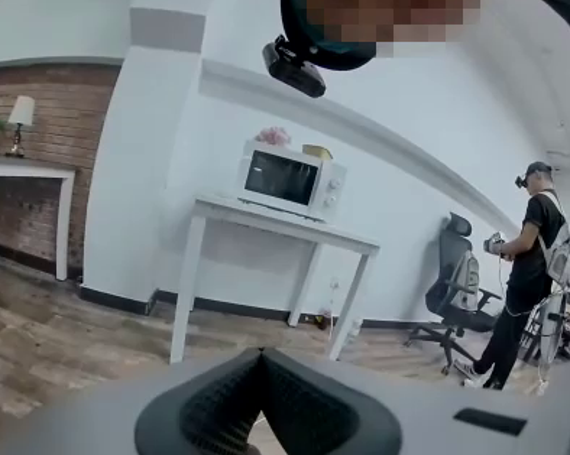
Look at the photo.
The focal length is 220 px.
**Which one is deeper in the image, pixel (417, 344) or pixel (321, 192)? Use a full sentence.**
Depth comparison of pixel (321, 192) and pixel (417, 344): the farther is pixel (417, 344).

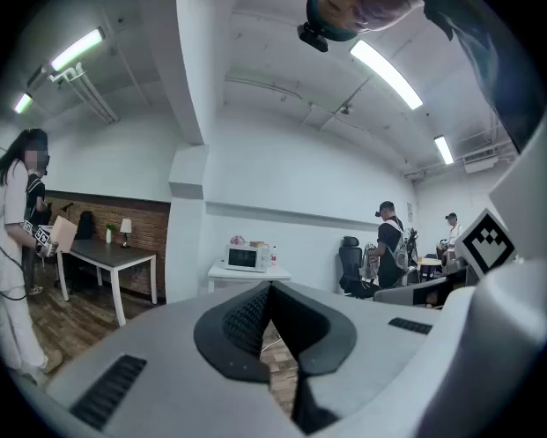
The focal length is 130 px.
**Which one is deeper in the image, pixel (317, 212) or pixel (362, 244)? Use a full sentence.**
Depth comparison of pixel (362, 244) and pixel (317, 212): the farther is pixel (362, 244).

